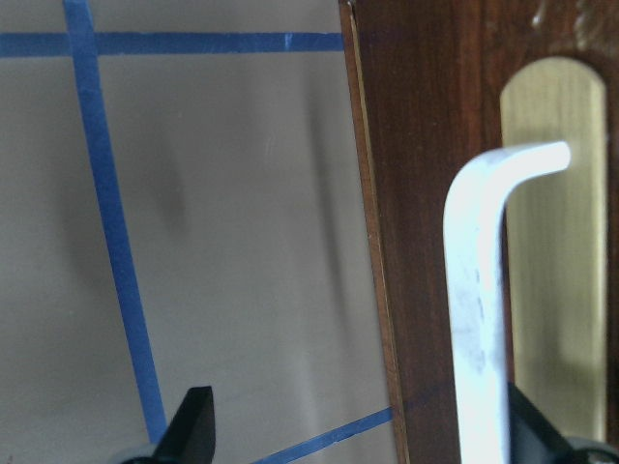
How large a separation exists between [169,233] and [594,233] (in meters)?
0.184

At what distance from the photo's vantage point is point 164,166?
0.738ft

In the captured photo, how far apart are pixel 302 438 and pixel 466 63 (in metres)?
0.231

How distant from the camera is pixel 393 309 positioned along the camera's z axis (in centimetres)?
27.7

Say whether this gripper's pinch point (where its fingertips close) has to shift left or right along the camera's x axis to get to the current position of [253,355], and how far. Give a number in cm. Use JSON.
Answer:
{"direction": "left", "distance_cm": 4.6}

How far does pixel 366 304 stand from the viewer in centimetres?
28.8

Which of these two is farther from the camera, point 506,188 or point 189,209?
point 189,209

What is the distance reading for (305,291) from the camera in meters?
0.268

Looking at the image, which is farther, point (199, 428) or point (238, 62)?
point (238, 62)

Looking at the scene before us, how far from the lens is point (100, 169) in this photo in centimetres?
21.3

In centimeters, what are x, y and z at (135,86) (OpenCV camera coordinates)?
(-8.4, -7.1, 21.5)

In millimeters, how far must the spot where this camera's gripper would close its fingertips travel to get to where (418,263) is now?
103

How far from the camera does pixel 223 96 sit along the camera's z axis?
23.3 cm

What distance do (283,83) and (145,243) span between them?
0.370 ft

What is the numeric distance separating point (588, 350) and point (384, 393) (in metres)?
0.187

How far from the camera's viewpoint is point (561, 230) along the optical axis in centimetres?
13.7

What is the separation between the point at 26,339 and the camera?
0.208 meters

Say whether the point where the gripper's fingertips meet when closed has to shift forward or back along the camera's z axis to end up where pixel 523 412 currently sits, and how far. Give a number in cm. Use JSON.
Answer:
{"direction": "back", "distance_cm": 3.7}

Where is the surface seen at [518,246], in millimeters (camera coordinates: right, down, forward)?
(69, 4, 149)

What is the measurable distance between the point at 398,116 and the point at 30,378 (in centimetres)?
22.0

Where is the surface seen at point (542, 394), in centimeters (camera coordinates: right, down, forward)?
(7.7, 5.4, 15.1)

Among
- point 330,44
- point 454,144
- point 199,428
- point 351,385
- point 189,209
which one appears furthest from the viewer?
point 351,385

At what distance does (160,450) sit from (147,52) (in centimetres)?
18.0

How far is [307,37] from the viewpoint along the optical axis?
0.816 feet

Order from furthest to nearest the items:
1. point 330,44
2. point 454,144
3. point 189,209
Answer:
point 330,44 → point 189,209 → point 454,144

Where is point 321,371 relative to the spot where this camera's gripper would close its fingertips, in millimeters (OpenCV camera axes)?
(-7, 29, 120)

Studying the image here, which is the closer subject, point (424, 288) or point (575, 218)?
point (575, 218)
